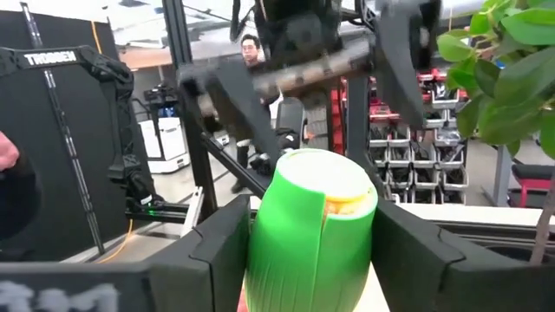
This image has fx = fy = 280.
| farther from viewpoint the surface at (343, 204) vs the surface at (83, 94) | the surface at (83, 94) |
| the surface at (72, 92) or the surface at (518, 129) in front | the surface at (518, 129) |
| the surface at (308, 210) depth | 3 inches |
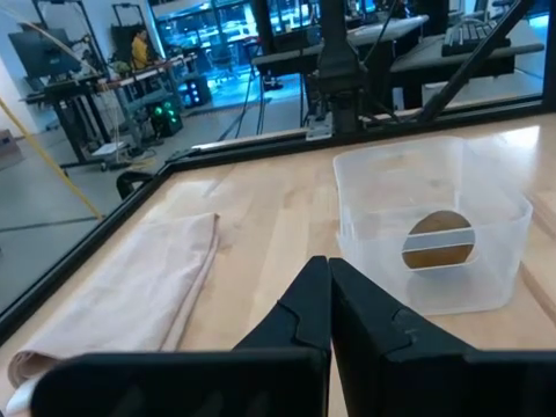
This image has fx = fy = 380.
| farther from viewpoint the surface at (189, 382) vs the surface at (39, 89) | the surface at (39, 89) |
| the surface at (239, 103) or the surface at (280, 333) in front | the surface at (280, 333) |
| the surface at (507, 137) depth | 23 inches |
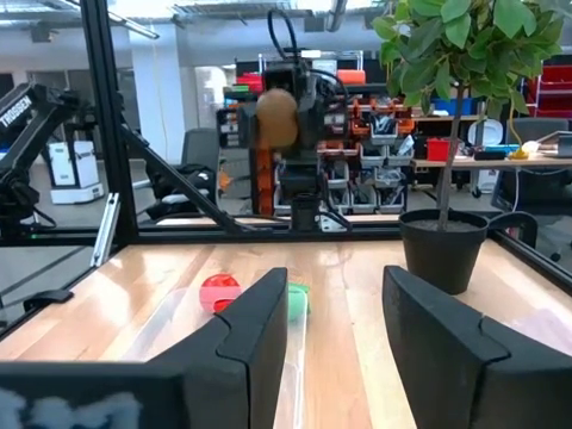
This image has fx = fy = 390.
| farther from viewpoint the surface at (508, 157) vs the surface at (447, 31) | the surface at (508, 157) |
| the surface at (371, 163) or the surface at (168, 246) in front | the surface at (168, 246) |
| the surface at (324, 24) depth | 179 inches |
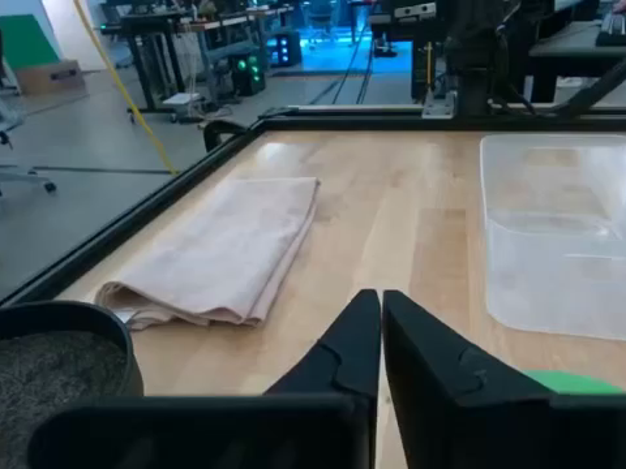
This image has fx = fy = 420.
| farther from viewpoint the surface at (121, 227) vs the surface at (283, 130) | the surface at (283, 130) |
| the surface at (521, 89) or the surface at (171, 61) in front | the surface at (521, 89) |
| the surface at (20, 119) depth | 113 inches |
